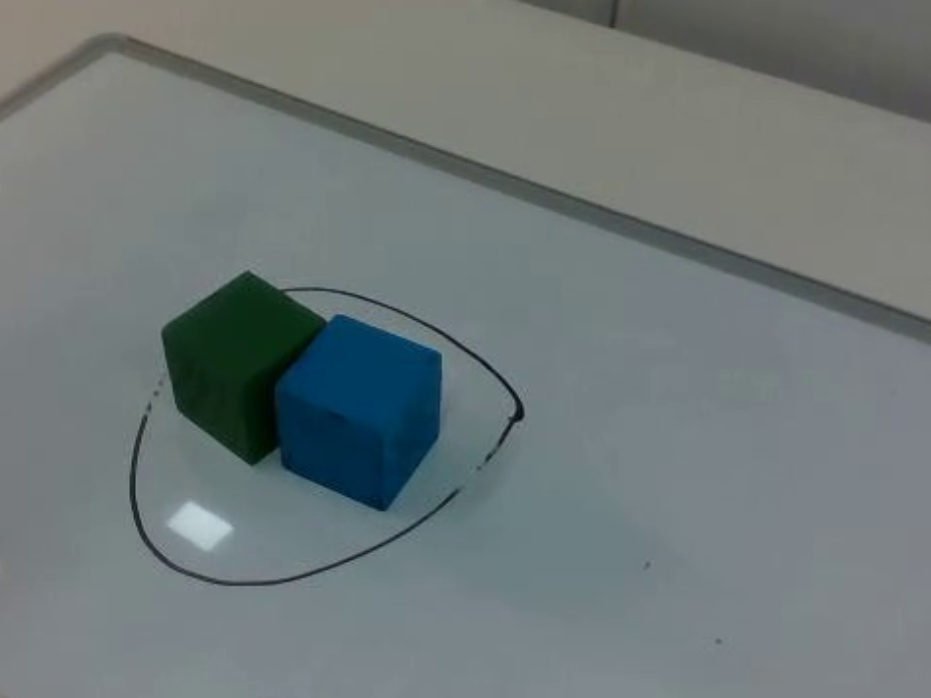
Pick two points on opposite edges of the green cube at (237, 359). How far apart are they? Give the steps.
Real size: about 6.6 cm
Edges: (197, 423), (280, 292)
Size in the image = sqrt((280 - 197)^2 + (423 - 292)^2) = 155 px
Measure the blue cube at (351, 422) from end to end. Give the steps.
Real size: about 6.7 cm
Edges: (324, 486), (390, 335)
Size in the image = sqrt((390 - 324)^2 + (486 - 335)^2) = 165 px
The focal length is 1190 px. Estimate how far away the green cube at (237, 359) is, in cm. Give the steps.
Distance from the camera = focal length * real size / size in the image = 1190 * 6.6 / 155 = 50.7 cm
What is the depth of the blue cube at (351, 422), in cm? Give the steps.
Distance from the camera = focal length * real size / size in the image = 1190 * 6.7 / 165 = 48.3 cm
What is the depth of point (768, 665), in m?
0.442
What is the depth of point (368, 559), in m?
0.471
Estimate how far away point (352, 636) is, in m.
0.447
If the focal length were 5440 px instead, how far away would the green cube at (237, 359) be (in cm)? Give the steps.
Distance from the camera = focal length * real size / size in the image = 5440 * 6.6 / 155 = 231.6 cm
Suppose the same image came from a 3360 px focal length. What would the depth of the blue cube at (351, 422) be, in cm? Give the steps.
Distance from the camera = focal length * real size / size in the image = 3360 * 6.7 / 165 = 136.4 cm
